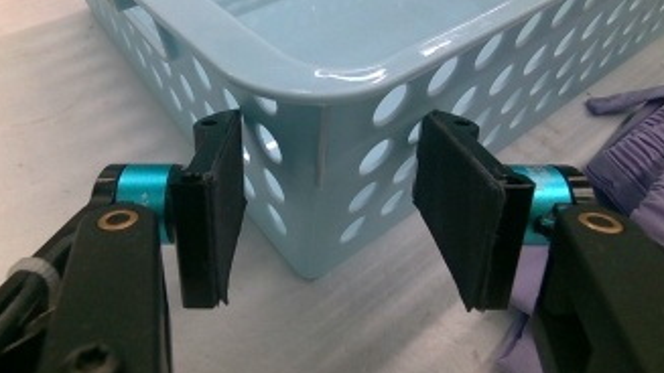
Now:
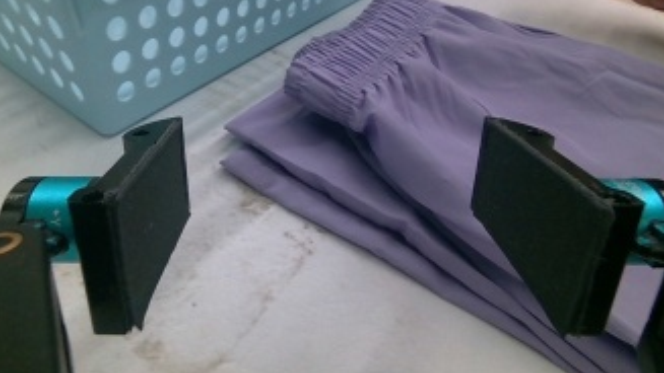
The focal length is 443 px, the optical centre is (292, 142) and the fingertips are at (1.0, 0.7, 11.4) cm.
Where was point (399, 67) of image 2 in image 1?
out of view
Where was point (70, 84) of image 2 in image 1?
[267, 204]
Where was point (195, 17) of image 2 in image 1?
[481, 109]
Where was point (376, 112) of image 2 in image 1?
out of view
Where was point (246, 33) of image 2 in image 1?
[523, 115]
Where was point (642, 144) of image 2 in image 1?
out of view
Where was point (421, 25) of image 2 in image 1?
out of view
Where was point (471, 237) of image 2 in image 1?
out of view
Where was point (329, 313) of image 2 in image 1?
out of view
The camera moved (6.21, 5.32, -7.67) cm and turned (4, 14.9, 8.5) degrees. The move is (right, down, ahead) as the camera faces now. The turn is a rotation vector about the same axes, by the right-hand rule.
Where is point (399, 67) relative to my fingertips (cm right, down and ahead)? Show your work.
Match in image 1: out of view, so can't triangulate
Depth ≈ 21.8 cm
Right of the camera = (x − centre x) × depth / focal length = (399 − 292) × 21.8 / 443 = 5.3 cm
Down from the camera = (y − centre y) × depth / focal length = (67 − 142) × 21.8 / 443 = -3.7 cm
From the fingertips = (right, down, depth) − fingertips = (5.3, -3.7, 21.8) − (1.0, 0.7, 11.4) = (4.3, -4.4, 10.4) cm
Between the fingers? no
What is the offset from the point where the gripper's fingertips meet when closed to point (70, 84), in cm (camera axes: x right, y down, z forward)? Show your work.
Match in image 1: (267, 204)
Lens distortion: small
Corrected for the turn = (267, 204) rotated by (-4, -14.9, -8.5) degrees = (159, 252)
Parallax in y = 252 − 84 = 168 px
Pixels from centre = 252 − 142 = 110 px
Depth = (focal length × move down − pixels from centre × move ahead) / parallax = (443 × 5.32 − 110 × (-7.67)) / 168 = (2356.76 − (-843.7)) / 168 = 3200.46 / 168 = 19.1 cm
Right of the camera = (x − centre x) × depth / focal length = (70 − 292) × 19.1 / 443 = -9.6 cm
Down from the camera = (y − centre y) × depth / focal length = (84 − 142) × 19.1 / 443 = -2.5 cm
From the fingertips = (right, down, depth) − fingertips = (-9.6, -2.5, 19.1) − (1.0, 0.7, 11.4) = (-10.6, -3.2, 7.7) cm
Between the fingers? no
